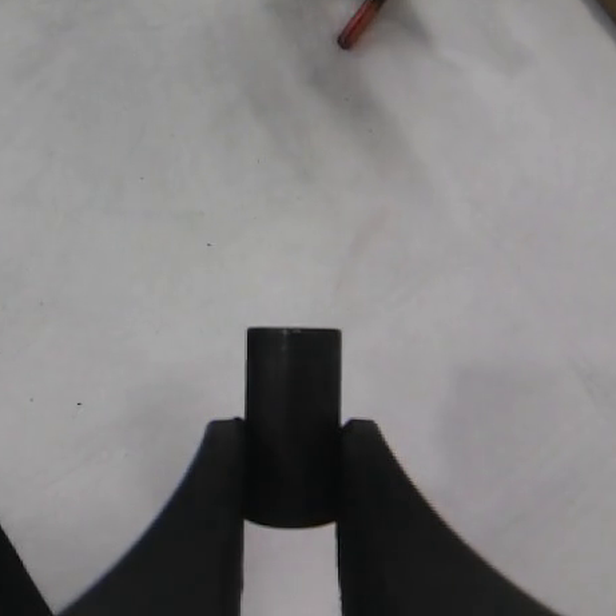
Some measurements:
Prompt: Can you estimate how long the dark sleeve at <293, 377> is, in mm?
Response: Around 32 mm, longest side.

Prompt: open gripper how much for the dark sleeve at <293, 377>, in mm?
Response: Around 16 mm, I'd say.

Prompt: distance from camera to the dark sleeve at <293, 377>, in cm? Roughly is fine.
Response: 11 cm.

